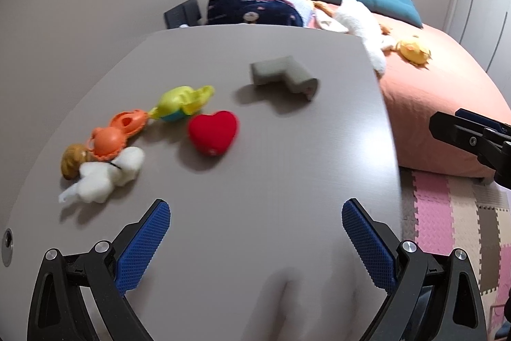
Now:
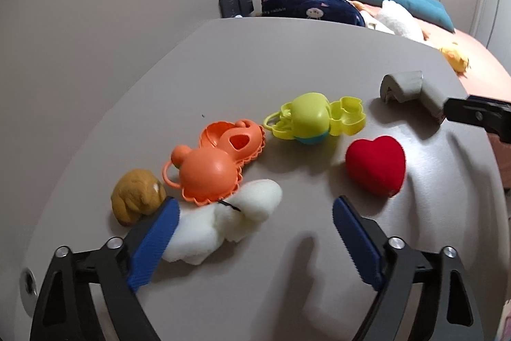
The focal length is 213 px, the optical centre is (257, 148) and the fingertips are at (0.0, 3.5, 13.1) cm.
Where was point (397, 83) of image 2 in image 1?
[255, 68]
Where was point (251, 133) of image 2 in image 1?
[137, 117]
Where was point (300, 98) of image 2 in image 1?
[171, 90]
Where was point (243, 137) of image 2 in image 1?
[129, 118]
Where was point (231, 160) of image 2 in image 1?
[121, 133]
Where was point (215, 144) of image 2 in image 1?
[115, 125]
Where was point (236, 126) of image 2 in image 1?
[129, 113]
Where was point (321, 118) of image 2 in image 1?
[173, 102]
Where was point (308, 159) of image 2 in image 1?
[172, 133]
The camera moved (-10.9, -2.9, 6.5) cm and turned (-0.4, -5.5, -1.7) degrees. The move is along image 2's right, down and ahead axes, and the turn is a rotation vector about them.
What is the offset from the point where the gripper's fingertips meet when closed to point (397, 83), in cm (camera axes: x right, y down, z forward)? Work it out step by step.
Match in image 1: (255, 68)
Lens distortion: too large to triangulate
Estimated depth ~ 16.1 cm
Right of the camera ~ 13.1 cm
Down from the camera ~ -6.1 cm
From the fingertips = (right, down, depth) - fingertips = (13.1, -6.1, 16.1) - (0.0, 3.5, 13.1) = (13.1, -9.6, 3.0) cm
Would the fingertips close on that exact spot? no
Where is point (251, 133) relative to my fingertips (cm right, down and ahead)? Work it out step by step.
Match in image 1: (137, 117)
Lens distortion: too large to triangulate
Estimated depth ~ 15.2 cm
Right of the camera = (x - centre x) * depth / focal length = (251 - 257) * 15.2 / 213 = -0.4 cm
Down from the camera = (y - centre y) * depth / focal length = (133 - 148) * 15.2 / 213 = -1.1 cm
From the fingertips = (right, down, depth) - fingertips = (-0.4, -1.1, 15.2) - (0.0, 3.5, 13.1) = (-0.4, -4.6, 2.1) cm
Would the fingertips close on that exact spot? no
